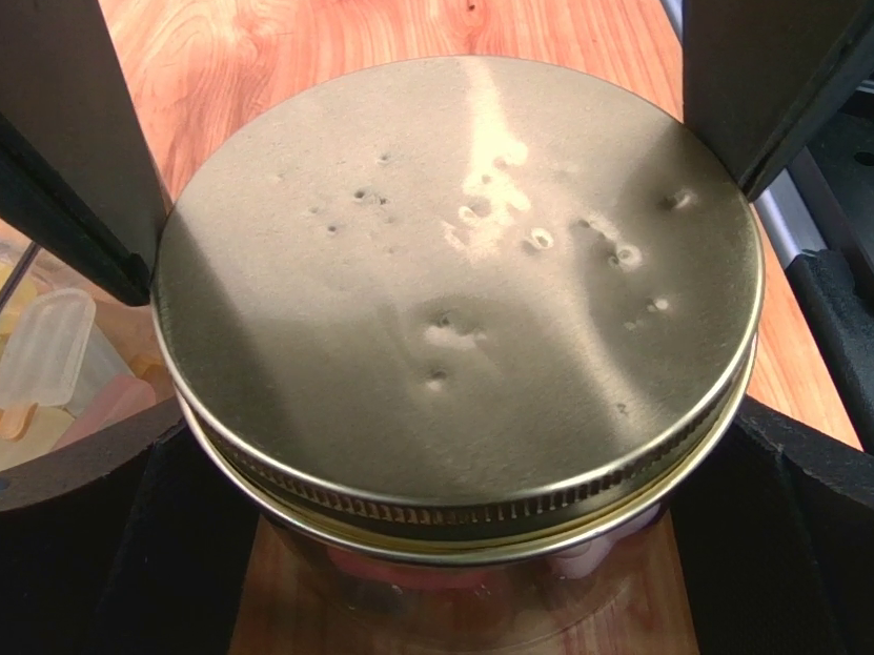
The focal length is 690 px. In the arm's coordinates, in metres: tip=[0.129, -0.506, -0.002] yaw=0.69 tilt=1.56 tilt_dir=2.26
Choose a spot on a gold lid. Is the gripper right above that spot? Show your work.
Gold lid: at (459, 324)
Where the gripper would land: (465, 370)
Error right in the picture ≈ 0.002 m
Error up in the picture ≈ -0.033 m, after correcting for the viewing angle (in raw pixels, the point is above the landing spot)
Picture right, in the arm's axes = (cos(yaw), sin(yaw)) = (cos(0.69), sin(0.69)) = (0.771, 0.637)
Picture up, in the arm's axes = (-sin(yaw), cos(yaw)) = (-0.637, 0.771)
Move = error right · picture right + error up · picture up = 0.002 · (0.771, 0.637) + (-0.033) · (-0.637, 0.771) = (0.023, -0.024) m
Goal = tip + move = (0.129, -0.506) + (0.023, -0.024) = (0.152, -0.530) m
Length of the move = √(0.023² + (-0.024)²) = 0.033 m
Lined up (within 0.02 m)? 0.033 ≥ 0.02, so no
